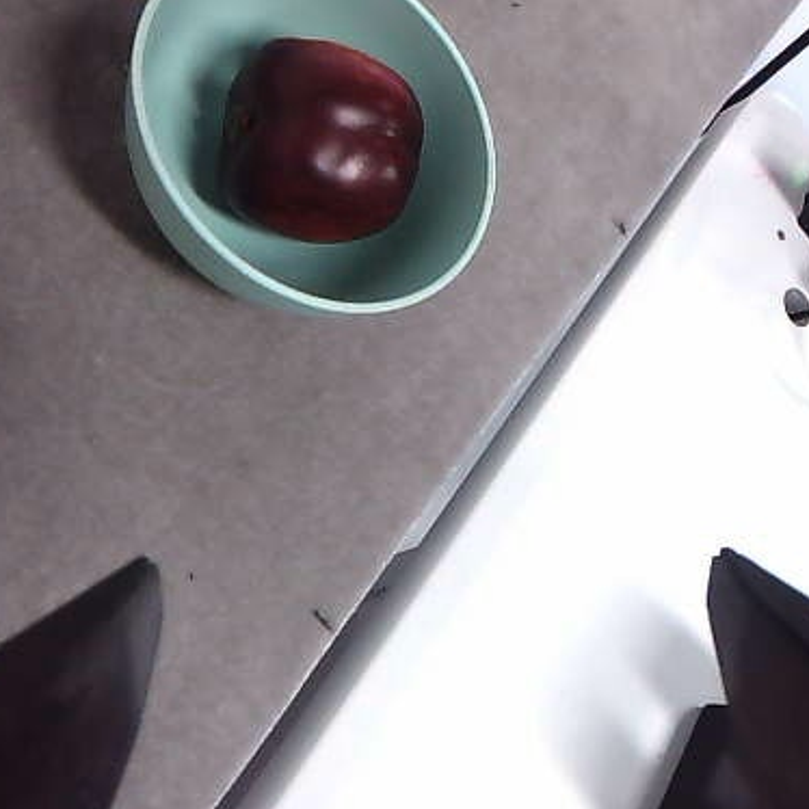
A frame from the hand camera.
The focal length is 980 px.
- Give me the depth of the plum.
- 29.0 centimeters.
- Across, is the plum bigger than 2.4 centimeters? Yes or no?
- Yes.
